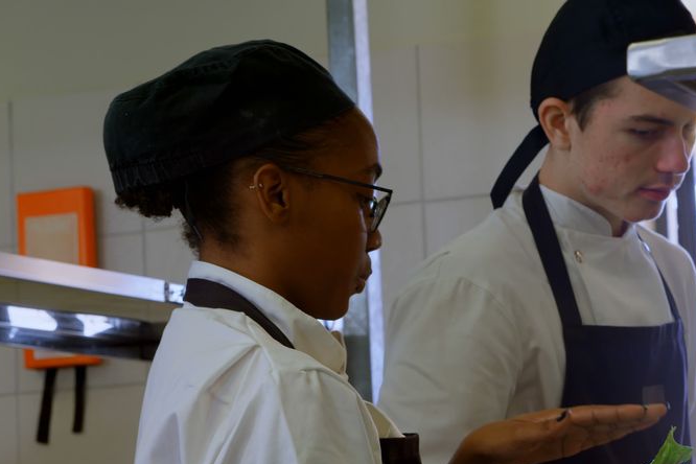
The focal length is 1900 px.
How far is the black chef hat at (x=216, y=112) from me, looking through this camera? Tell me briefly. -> Maybe 6.2 ft.
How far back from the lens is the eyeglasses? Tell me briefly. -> Estimated at 6.5 ft.
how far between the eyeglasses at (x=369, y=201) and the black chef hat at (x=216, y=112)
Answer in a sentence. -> That's roughly 0.6 ft.
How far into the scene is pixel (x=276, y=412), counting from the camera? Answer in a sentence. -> The depth is 5.6 ft.
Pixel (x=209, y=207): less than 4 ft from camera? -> no
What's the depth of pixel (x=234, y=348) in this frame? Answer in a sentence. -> It's about 5.8 ft away.
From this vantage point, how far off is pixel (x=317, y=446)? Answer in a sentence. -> I'd say 5.6 ft.
